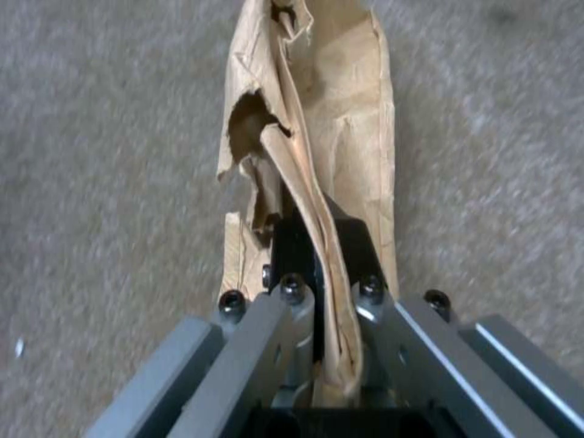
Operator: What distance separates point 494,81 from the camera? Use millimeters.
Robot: 200 millimeters.
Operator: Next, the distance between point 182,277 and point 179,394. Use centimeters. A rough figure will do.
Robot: I'd say 9 centimeters.
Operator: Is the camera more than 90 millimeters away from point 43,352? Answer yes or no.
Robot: Yes.
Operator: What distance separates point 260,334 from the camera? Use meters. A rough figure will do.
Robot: 0.08 meters.
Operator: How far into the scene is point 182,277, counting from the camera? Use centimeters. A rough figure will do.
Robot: The depth is 15 centimeters.
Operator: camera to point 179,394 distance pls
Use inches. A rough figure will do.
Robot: Depth: 3 inches.
